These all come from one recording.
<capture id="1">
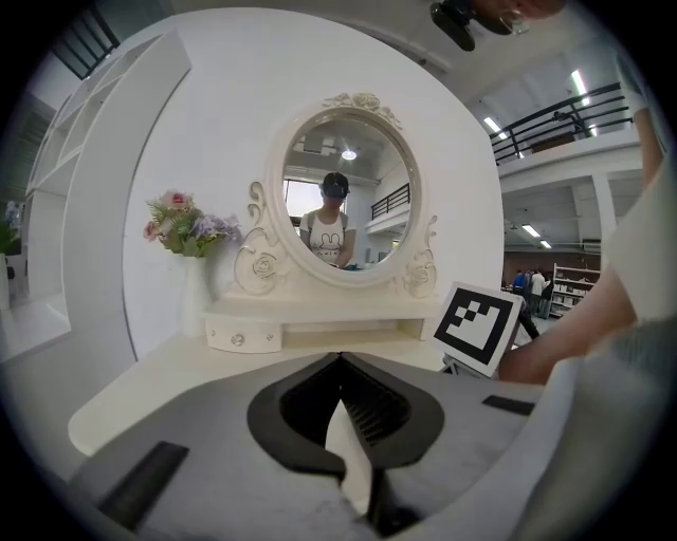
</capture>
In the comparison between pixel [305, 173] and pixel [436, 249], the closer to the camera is pixel [305, 173].
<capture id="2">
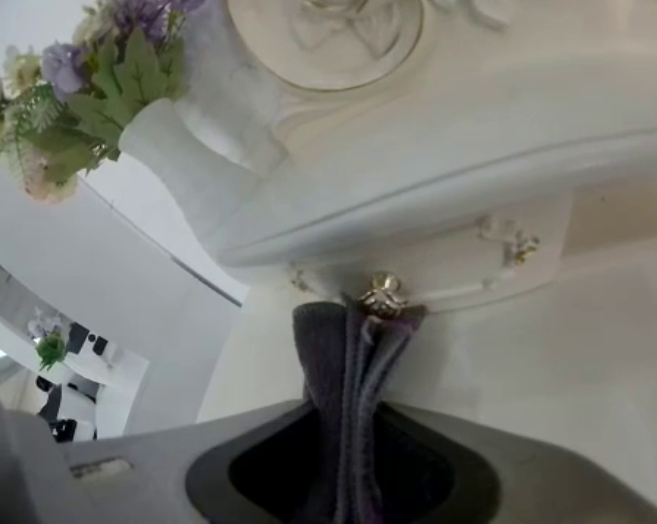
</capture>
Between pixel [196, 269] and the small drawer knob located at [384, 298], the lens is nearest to the small drawer knob located at [384, 298].
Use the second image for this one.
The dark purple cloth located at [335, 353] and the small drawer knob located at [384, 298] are 3.9 centimeters apart.
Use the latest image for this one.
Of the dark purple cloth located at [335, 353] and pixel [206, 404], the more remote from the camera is pixel [206, 404].
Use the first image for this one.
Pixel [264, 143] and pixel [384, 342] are 71.5 centimeters apart.
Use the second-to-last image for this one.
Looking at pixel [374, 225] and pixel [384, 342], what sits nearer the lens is pixel [384, 342].
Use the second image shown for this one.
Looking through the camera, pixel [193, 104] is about 17.8 centimeters away.
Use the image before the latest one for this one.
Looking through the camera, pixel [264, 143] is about 40.6 centimeters away.
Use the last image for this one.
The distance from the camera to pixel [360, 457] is 7.1 centimeters.
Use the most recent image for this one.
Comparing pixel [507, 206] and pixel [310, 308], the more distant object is pixel [310, 308].
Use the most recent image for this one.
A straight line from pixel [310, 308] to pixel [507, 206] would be 9.5 centimeters long.
